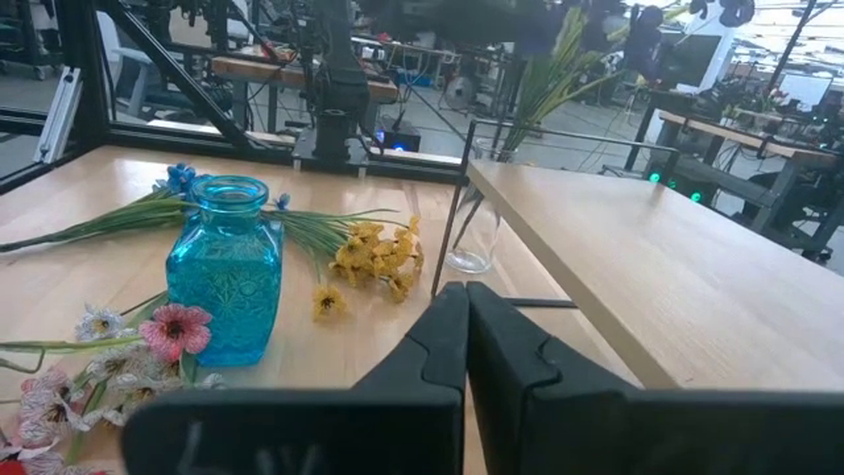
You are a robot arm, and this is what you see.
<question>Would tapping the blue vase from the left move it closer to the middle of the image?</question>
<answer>yes</answer>
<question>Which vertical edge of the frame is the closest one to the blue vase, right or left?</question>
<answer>left</answer>
